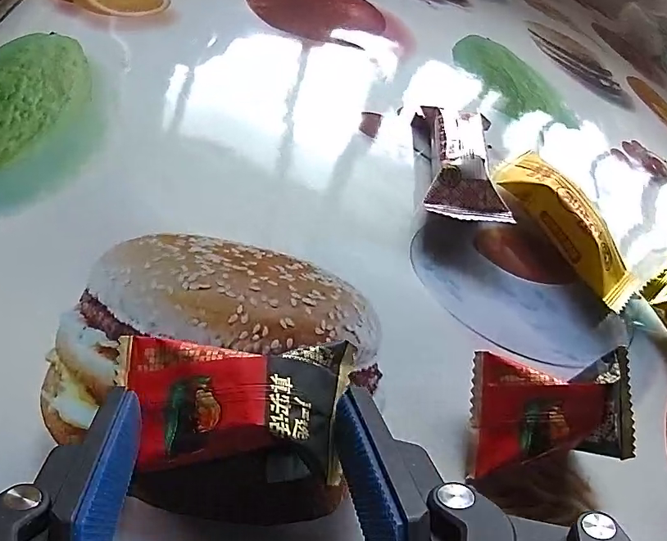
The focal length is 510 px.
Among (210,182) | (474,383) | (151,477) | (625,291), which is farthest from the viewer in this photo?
(625,291)

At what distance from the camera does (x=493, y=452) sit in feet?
0.455

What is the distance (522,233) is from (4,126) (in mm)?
210

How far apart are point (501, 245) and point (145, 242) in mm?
133

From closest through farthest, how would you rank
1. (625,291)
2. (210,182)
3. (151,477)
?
1. (151,477)
2. (210,182)
3. (625,291)

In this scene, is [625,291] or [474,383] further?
[625,291]

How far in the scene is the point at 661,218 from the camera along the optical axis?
0.256 meters

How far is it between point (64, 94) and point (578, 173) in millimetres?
250

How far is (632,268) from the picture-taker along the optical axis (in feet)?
0.713

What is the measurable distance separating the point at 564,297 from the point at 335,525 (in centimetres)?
12.7

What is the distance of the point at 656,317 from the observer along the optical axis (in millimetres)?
204

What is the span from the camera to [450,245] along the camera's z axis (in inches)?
7.27

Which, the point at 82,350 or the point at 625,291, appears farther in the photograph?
the point at 625,291

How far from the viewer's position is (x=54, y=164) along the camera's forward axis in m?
0.152

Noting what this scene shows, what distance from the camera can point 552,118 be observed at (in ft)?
0.890

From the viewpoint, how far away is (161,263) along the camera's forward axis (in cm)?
14.5

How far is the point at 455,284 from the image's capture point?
175mm

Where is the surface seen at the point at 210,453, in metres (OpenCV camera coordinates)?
(-0.027, 0.042, 0.108)

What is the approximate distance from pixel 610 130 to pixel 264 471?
30.4 centimetres

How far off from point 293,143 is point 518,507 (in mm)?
151

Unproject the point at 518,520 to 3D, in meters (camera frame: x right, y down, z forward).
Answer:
(0.034, 0.043, 0.077)

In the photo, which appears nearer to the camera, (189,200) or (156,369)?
(156,369)

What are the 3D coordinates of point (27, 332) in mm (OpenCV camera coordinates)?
(-84, 18, 120)
